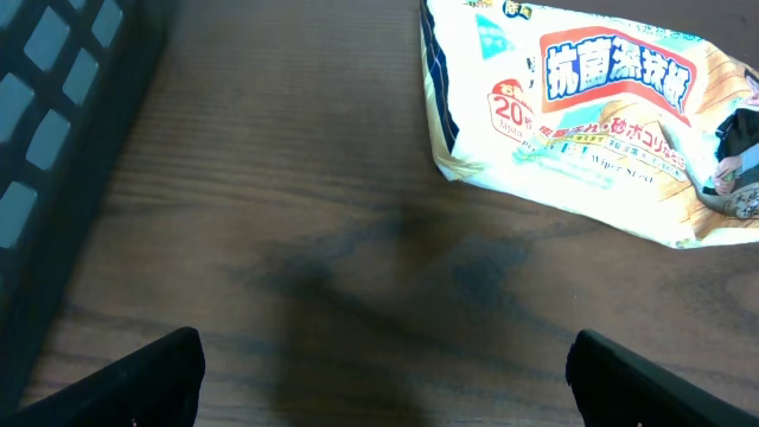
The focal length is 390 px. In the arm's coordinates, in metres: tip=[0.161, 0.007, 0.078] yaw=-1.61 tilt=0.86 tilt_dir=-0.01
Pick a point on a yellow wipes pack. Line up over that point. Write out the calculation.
Yellow wipes pack: pixel (593, 113)
Where the gripper would land: (384, 362)
Offset right in the image ≈ 0.098 m
Offset up in the image ≈ 0.107 m
Image right, in the arm's axes = (cos(yaw), sin(yaw)) = (cos(-1.61), sin(-1.61)) = (-0.039, -0.999)
Image up, in the arm's axes = (-sin(yaw), cos(yaw)) = (0.999, -0.039)
Move = offset right · image right + offset up · image up = 0.098 · (-0.039, -0.999) + 0.107 · (0.999, -0.039) = (0.103, -0.102) m
Goal = tip + move = (0.161, 0.007) + (0.103, -0.102) = (0.264, -0.095) m
Length of the move = √(0.103² + (-0.102)²) = 0.145 m
Lined up already (within 0.02 m)? 0.145 ≥ 0.02, so no
